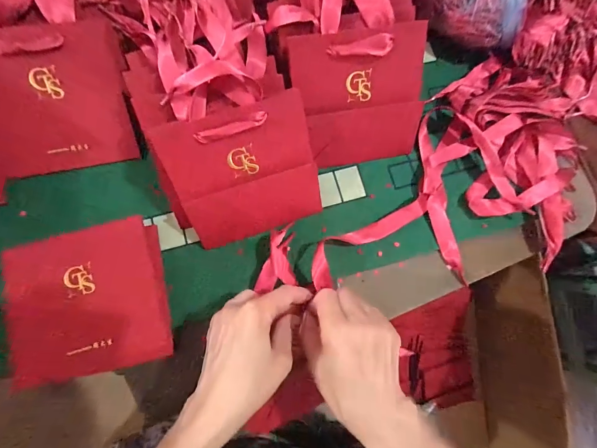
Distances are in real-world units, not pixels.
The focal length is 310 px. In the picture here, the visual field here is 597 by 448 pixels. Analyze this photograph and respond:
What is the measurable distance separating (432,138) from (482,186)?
85mm

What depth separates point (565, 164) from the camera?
40.6cm

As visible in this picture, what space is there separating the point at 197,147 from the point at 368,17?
0.21 meters

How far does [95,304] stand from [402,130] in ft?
1.25

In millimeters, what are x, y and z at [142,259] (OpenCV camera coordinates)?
(-166, 38, 330)

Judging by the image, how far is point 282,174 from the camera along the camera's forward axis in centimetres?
32.6

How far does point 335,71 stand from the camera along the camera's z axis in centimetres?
31.4

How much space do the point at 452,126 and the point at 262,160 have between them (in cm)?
26.3

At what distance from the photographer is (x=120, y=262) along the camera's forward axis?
1.069 ft

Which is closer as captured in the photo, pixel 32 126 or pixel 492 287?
pixel 32 126

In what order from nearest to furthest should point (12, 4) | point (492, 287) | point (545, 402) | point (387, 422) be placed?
point (387, 422) < point (12, 4) < point (545, 402) < point (492, 287)

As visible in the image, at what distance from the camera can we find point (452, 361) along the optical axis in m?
0.76

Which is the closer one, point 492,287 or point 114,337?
point 114,337

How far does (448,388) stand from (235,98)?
822 millimetres

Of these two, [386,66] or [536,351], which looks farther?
[536,351]

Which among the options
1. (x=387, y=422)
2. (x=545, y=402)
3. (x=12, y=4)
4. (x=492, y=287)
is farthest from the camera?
(x=492, y=287)

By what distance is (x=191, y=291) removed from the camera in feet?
1.11

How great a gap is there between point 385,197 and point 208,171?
20.9 cm

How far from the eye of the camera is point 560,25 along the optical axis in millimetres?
357

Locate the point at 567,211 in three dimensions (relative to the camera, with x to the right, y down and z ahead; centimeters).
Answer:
(33.2, -1.5, 38.5)

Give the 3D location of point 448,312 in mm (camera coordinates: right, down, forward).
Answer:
(363, 215, 754)

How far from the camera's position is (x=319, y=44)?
0.972ft

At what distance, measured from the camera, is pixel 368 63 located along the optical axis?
0.32 meters
